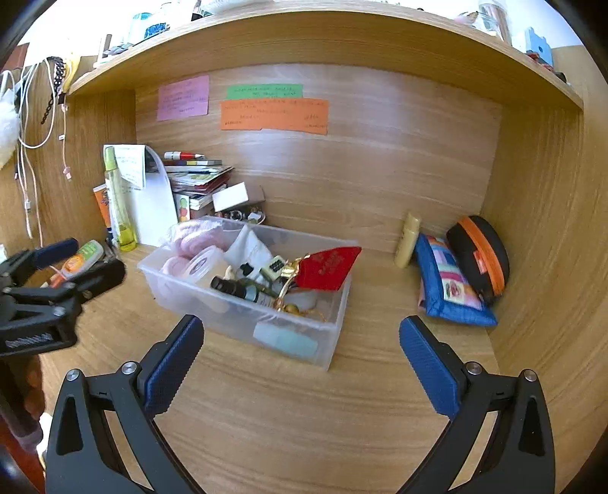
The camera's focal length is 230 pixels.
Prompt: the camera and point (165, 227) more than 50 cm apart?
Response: No

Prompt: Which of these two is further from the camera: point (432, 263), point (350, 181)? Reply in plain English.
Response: Of point (432, 263) and point (350, 181), the more distant from the viewpoint is point (350, 181).

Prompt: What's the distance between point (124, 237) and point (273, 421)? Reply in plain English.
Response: Taking depth into account, point (124, 237) and point (273, 421) are 43.0 cm apart.

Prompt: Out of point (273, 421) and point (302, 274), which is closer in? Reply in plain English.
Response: Between point (302, 274) and point (273, 421), the nearer to the camera turns out to be point (273, 421).

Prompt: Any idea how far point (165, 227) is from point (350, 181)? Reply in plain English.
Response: The distance from point (165, 227) to point (350, 181) is 34.8 cm.

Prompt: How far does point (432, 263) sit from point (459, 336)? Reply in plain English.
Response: The straight-line distance between point (459, 336) and point (432, 263) is 11.9 cm.

